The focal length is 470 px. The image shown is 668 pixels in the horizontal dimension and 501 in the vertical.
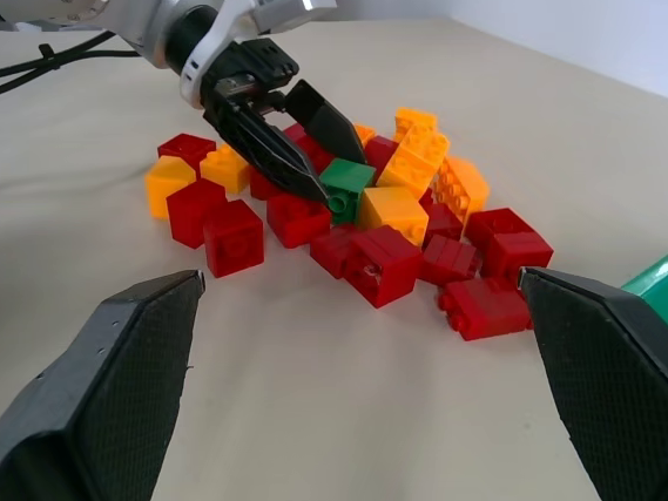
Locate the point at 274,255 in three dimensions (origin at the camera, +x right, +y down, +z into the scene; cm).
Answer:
(-3.7, 0.3, 28.6)

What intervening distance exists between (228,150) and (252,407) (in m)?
0.20

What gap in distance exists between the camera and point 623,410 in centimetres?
6.7

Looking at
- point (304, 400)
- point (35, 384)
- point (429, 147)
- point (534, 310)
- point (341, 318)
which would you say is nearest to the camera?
point (35, 384)

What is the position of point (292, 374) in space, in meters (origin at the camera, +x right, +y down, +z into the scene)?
(-0.019, 0.058, 0.218)

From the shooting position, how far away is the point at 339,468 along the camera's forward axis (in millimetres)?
182

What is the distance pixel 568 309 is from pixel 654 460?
0.090 ft

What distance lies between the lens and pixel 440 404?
21.1cm

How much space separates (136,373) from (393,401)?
160 mm

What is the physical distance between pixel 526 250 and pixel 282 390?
15.8 cm

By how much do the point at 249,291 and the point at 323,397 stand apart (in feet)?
0.26

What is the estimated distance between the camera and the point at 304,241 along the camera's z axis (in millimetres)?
290

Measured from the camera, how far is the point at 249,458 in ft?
0.60

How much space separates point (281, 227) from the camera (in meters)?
0.29

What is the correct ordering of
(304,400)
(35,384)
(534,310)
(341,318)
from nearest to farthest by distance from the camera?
(35,384) < (534,310) < (304,400) < (341,318)

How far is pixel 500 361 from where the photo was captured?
0.23 meters

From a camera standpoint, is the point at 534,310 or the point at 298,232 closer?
the point at 534,310

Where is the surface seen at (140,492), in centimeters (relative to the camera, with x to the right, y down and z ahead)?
(-2.9, 3.7, 7.0)

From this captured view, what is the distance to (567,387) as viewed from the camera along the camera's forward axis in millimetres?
82

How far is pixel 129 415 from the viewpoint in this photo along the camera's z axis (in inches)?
2.64

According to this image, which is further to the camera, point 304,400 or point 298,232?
point 298,232

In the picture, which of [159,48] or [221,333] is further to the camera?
[159,48]

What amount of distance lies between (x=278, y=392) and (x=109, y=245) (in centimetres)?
14.8
